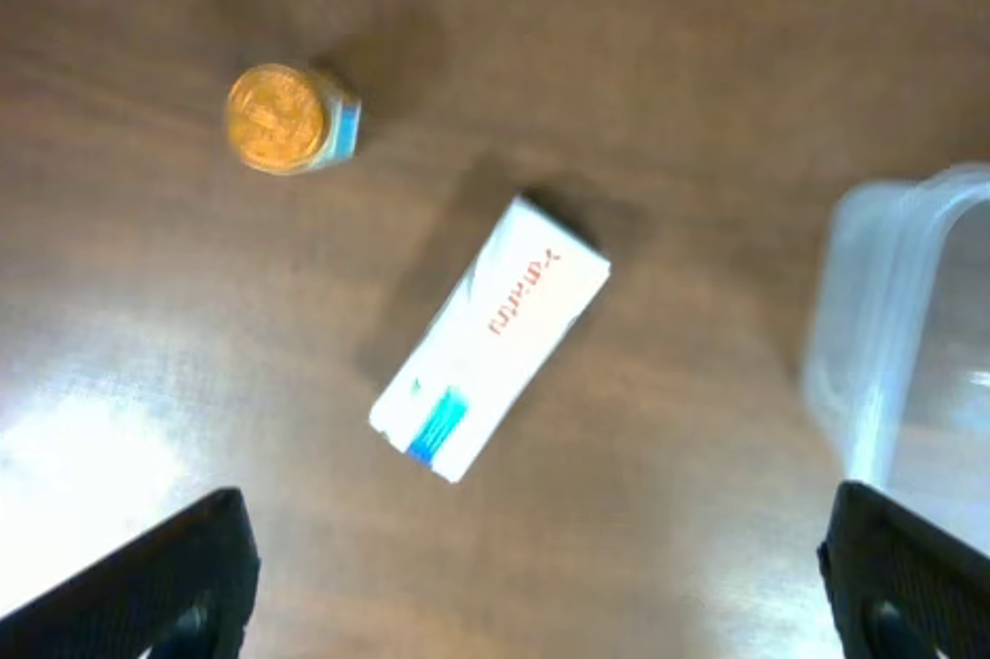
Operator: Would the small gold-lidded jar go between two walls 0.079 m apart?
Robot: yes
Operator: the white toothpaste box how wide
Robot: around 0.049 m
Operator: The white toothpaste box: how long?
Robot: around 0.122 m
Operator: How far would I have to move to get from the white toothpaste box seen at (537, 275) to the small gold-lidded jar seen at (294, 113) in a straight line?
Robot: around 0.116 m
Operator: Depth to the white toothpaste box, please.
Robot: around 0.292 m
